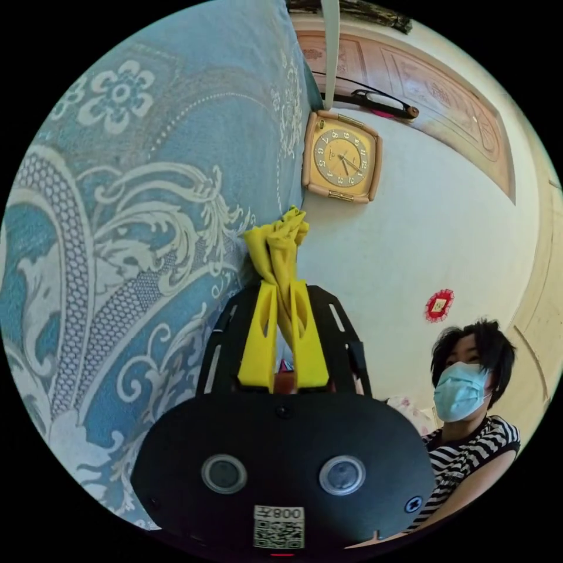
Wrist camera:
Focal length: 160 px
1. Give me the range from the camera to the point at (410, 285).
The z-distance from the camera to the point at (410, 285) is 819 mm.
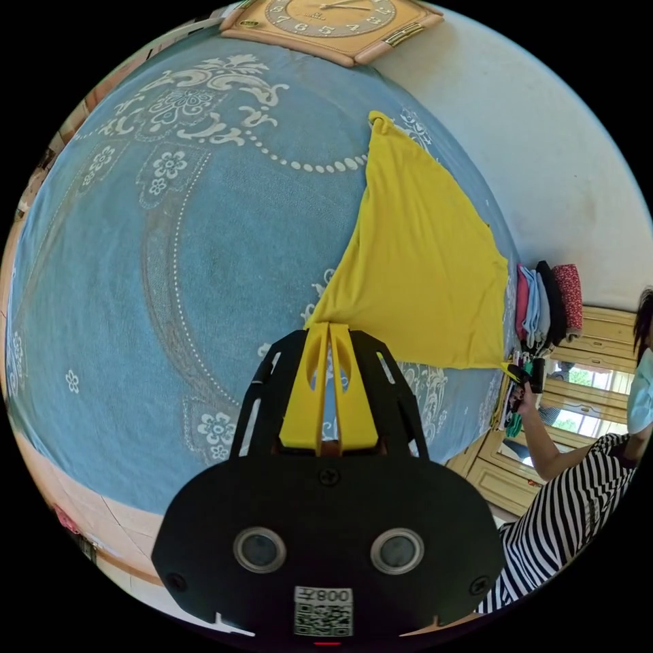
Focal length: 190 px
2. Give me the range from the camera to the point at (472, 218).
The z-distance from the camera to the point at (472, 218) is 338 mm.
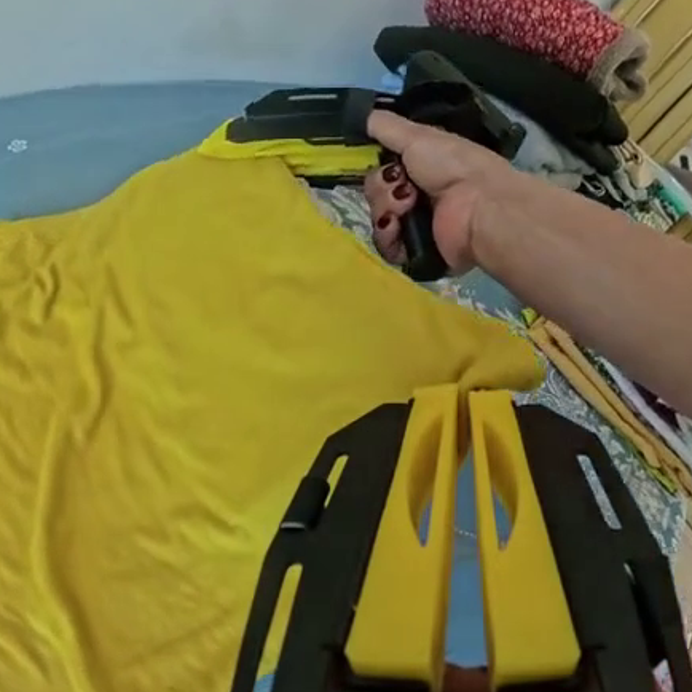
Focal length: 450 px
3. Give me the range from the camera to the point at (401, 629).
The z-distance from the camera to the point at (401, 629) is 61 mm.
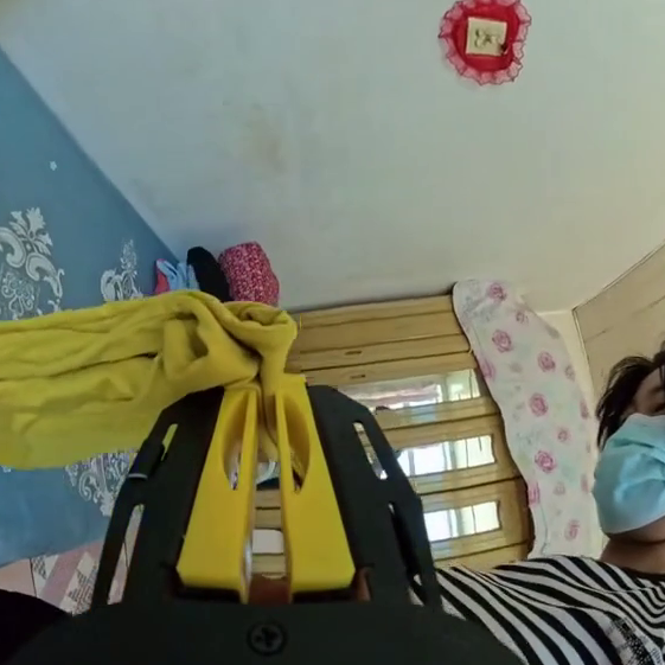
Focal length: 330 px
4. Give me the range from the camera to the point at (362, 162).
The z-distance from the camera to the point at (362, 162) is 1132 mm.
